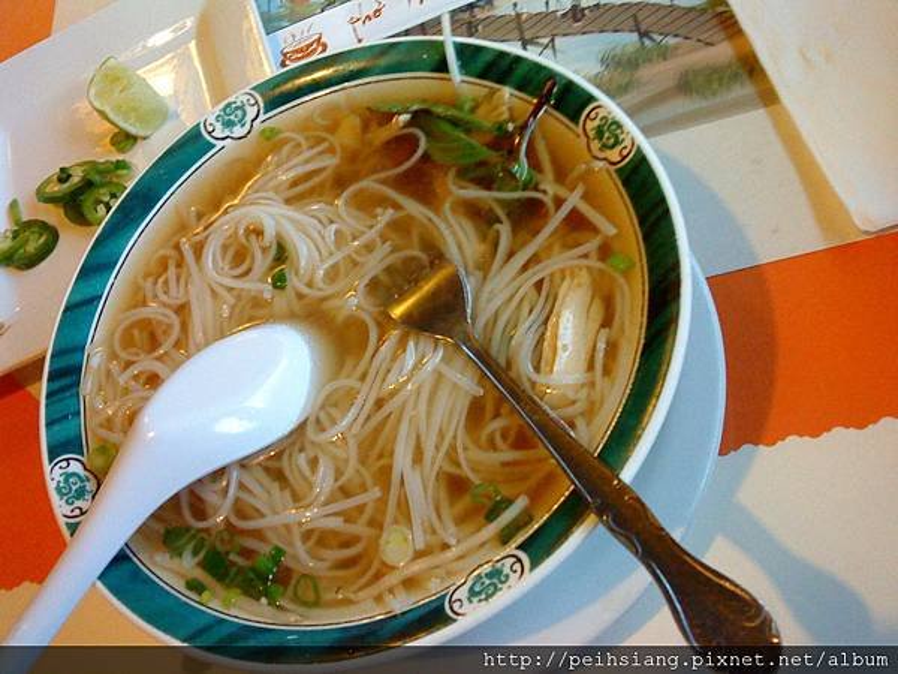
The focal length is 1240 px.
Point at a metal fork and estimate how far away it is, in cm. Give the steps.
Position in the image: (600, 487)
Edge pixels: (415, 286), (774, 661)
Size in pixels = √((774 − 415)² + (661 − 286)²) = 519 px
Real size ≈ 13.5 cm
Depth = focal length × real size / size in pixels = 1240 × 13.5 / 519 = 32.3 cm
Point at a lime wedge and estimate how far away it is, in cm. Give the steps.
Position in the image: (126, 99)
Edge pixels: (95, 72), (159, 126)
Size in pixels = √((159 − 95)² + (126 − 72)²) = 84 px
Real size ≈ 3.4 cm
Depth = focal length × real size / size in pixels = 1240 × 3.4 / 84 = 50.2 cm
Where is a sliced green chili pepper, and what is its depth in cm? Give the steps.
Position in the image: (63, 183)
Edge pixels: (38, 199), (96, 162)
Size in pixels = √((96 − 38)² + (199 − 162)²) = 69 px
Real size ≈ 2.8 cm
Depth = focal length × real size / size in pixels = 1240 × 2.8 / 69 = 50.3 cm
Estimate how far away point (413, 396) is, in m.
0.402
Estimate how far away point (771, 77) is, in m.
0.439
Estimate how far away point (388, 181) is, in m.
0.446
